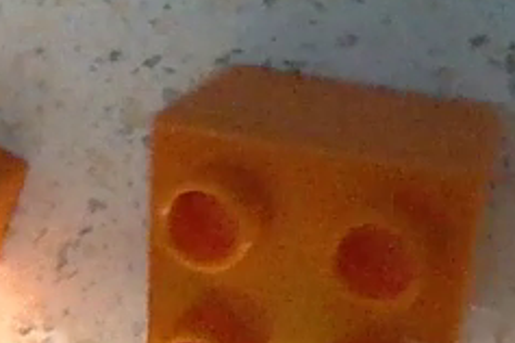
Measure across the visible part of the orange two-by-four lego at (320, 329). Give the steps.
True size ≈ 3.1 cm
Edge pixels: (147, 325), (460, 334)
Size in the image = sqrt((460 - 147)^2 + (334 - 325)^2) = 313 px
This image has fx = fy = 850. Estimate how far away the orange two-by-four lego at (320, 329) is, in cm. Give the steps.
Distance from the camera = focal length * true size / size in the image = 850 * 3.1 / 313 = 8.4 cm
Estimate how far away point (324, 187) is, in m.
0.077
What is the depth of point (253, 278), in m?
0.081
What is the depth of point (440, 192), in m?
0.075
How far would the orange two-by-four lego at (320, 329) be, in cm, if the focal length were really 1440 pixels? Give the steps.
Distance from the camera = focal length * true size / size in the image = 1440 * 3.1 / 313 = 14.3 cm
